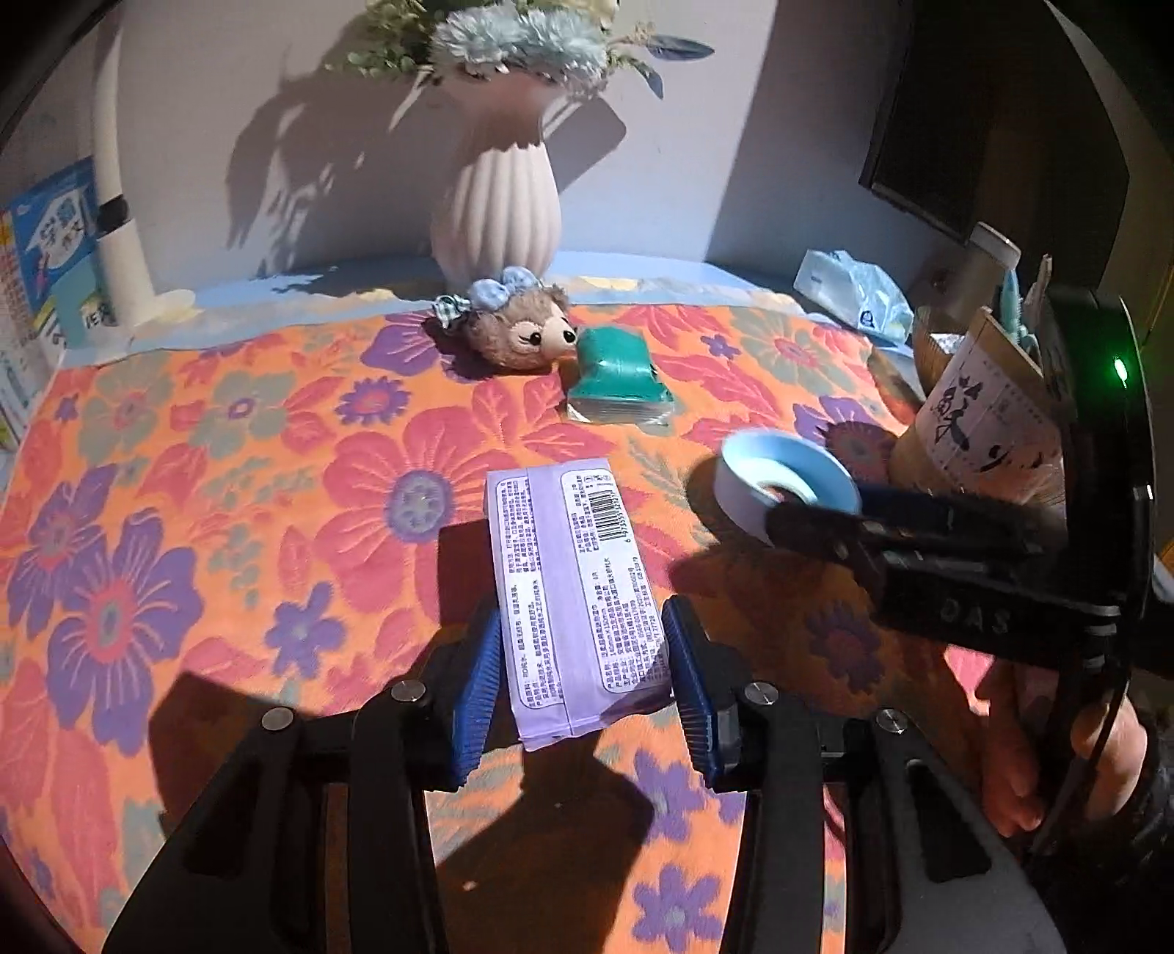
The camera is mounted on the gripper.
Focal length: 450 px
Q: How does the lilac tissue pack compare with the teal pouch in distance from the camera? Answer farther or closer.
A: closer
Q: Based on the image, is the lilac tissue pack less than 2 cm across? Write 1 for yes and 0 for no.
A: 0
